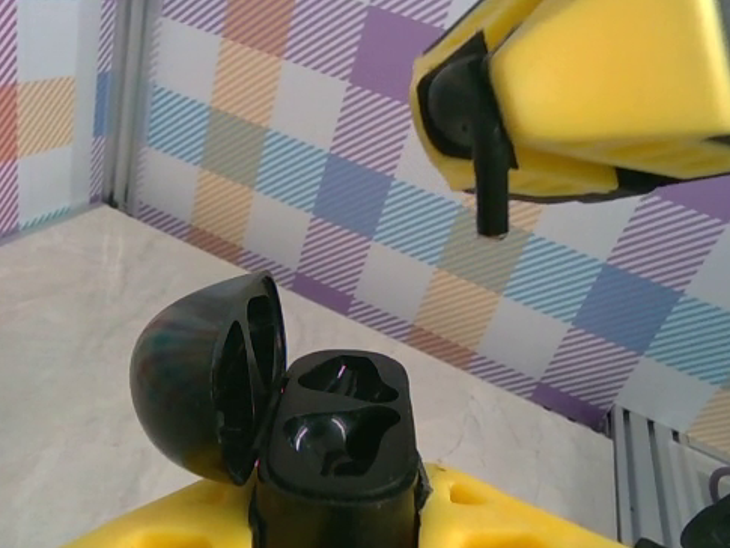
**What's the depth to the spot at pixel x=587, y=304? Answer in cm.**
70.8 centimeters

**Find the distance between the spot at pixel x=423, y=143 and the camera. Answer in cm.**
11.6 centimeters

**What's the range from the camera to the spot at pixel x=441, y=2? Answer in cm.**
64.0 centimeters

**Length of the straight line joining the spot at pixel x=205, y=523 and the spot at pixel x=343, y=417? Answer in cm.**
2.2 centimeters

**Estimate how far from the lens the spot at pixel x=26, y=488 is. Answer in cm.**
40.8 centimeters

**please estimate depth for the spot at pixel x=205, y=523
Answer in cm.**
6.9 centimeters

